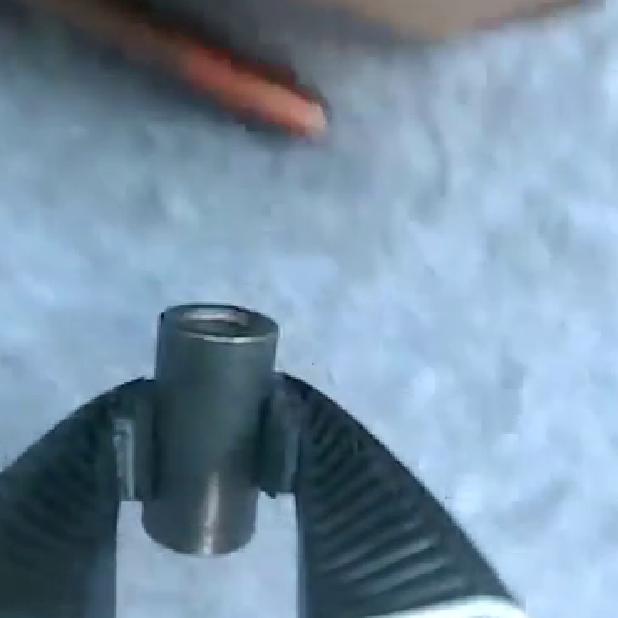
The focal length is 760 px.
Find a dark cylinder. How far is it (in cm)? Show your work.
Position in the image: (215, 349)
Edge pixels: (198, 552), (220, 306)
Apparent size = √((220 − 198)² + (552 − 306)²) = 247 px
True size ≈ 3.7 cm
Distance = focal length × true size ÷ apparent size = 760 × 3.7 ÷ 247 = 11.4 cm
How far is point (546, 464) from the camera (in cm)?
15.2
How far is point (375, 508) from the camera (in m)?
0.094
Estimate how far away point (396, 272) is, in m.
0.144
